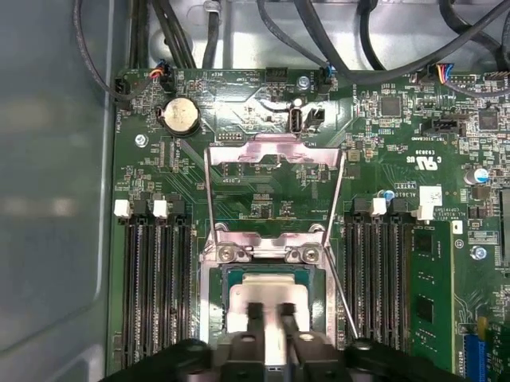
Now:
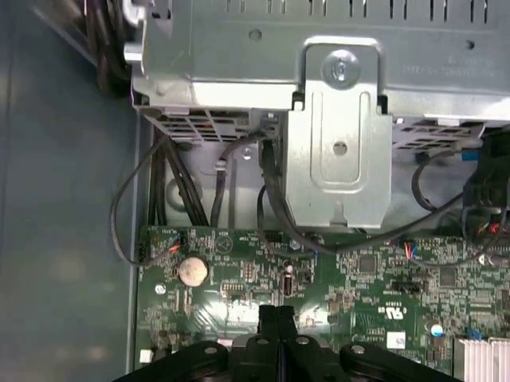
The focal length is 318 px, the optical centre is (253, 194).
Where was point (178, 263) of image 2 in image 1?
[163, 106]
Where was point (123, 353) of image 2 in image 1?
[95, 210]
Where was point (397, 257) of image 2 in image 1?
[425, 97]
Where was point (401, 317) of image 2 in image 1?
[435, 167]
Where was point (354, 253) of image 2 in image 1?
[374, 93]
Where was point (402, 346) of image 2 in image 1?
[439, 202]
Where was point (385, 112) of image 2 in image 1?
out of view
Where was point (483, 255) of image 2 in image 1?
out of view
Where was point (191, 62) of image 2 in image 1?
out of view
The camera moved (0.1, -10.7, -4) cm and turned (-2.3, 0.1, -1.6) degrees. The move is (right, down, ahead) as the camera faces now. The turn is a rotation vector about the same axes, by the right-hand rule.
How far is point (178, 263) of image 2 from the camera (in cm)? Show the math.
Same point in image 1: (163, 106)
Lens distortion: small
Corrected for the turn = (163, 106) rotated by (2.3, -0.1, 1.6) degrees = (164, 90)
Shift in y = 90 - 263 = -173 px
Pixels from centre = 90 - 194 = -104 px
Depth = (focal length * move down - pixels from centre * move ahead) / shift = (318 * (-10.7) - (-104) * (-4)) / (-173) = (-3402.6 - 416) / (-173) = -3818.6 / (-173) = 22.1 cm
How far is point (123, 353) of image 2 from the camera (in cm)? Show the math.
Same point in image 1: (95, 210)
Lens distortion: small
Corrected for the turn = (95, 210) rotated by (2.3, -0.1, 1.6) degrees = (94, 193)
Shift in y = 193 - 353 = -160 px
Pixels from centre = 193 - 194 = -1 px
Depth = (focal length * move down - pixels from centre * move ahead) / shift = (318 * (-10.7) - (-1) * (-4)) / (-160) = (-3402.6 - 4) / (-160) = -3406.6 / (-160) = 21.3 cm
